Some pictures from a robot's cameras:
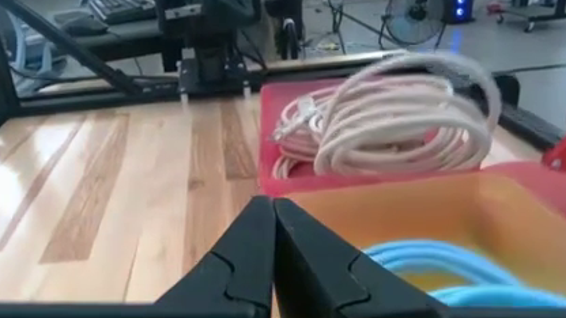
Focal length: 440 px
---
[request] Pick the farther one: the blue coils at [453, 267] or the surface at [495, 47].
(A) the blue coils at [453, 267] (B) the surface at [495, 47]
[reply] B
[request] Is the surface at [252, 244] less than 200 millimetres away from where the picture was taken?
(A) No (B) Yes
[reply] B
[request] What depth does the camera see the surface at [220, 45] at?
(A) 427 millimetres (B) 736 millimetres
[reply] B
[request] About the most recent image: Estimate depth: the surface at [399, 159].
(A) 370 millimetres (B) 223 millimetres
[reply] A
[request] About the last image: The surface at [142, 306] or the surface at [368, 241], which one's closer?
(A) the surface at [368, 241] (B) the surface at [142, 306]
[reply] B
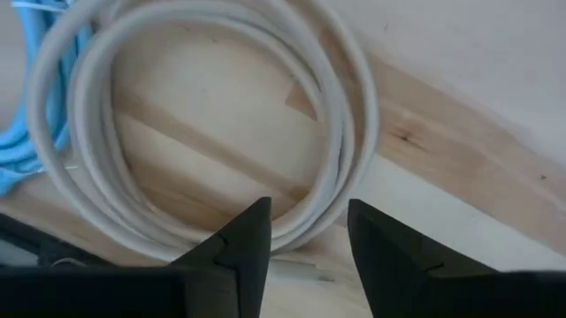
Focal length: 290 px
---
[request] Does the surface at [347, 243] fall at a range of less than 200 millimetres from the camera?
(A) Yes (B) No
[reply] A
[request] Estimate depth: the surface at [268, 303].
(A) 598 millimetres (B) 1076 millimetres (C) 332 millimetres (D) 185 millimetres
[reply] D
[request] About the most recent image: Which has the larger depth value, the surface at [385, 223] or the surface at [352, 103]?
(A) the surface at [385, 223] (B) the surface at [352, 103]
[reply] B
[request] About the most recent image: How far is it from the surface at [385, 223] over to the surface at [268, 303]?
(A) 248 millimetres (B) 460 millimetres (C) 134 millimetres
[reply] C
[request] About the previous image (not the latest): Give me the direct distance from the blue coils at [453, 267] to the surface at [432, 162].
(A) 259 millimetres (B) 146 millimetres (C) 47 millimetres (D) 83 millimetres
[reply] D
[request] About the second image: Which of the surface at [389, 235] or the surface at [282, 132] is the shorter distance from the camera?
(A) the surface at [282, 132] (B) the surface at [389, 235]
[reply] B
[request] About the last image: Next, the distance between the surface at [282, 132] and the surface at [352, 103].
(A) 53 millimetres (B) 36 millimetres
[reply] B
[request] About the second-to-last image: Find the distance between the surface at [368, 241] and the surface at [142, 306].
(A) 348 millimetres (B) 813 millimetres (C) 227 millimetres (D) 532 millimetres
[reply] A
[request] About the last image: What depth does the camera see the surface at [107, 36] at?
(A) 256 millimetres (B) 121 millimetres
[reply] B
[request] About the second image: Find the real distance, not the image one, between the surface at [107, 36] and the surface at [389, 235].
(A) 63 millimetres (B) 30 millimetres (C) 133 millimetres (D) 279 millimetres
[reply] C
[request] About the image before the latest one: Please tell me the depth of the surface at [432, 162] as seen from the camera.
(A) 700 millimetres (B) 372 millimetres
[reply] B
